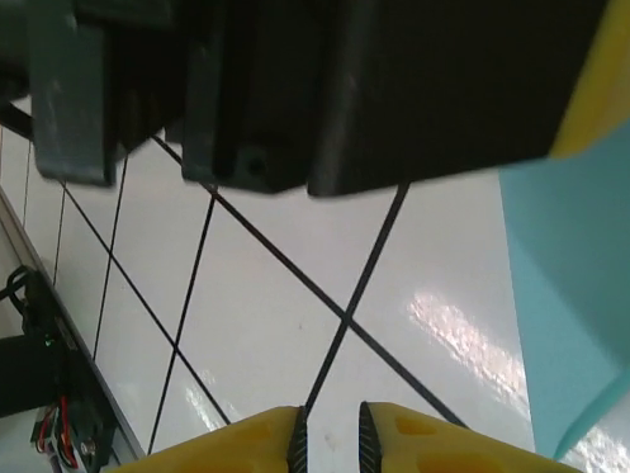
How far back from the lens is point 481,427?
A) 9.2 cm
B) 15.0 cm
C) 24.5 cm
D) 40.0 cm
B
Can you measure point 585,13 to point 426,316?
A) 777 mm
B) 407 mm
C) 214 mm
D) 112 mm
D
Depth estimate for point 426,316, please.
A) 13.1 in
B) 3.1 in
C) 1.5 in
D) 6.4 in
D
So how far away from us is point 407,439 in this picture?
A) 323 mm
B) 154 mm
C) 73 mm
C
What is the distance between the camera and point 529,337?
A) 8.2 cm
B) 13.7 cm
B
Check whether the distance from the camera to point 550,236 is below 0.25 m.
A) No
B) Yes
B
